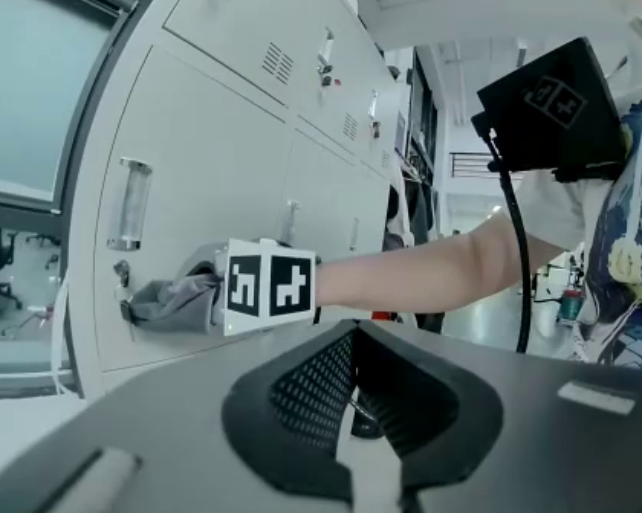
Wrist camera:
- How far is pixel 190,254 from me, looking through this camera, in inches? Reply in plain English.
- About 12.6 inches.
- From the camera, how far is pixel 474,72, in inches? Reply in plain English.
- 137.7 inches.
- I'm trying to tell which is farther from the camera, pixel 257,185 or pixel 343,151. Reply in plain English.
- Pixel 343,151, by depth.
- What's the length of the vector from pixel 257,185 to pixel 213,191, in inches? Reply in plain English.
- My estimate is 3.3 inches.
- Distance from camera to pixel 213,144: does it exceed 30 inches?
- no
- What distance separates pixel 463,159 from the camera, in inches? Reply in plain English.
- Roughly 208.1 inches from the viewpoint.
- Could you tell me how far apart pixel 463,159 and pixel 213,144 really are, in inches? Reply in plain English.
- Just about 273.2 inches.
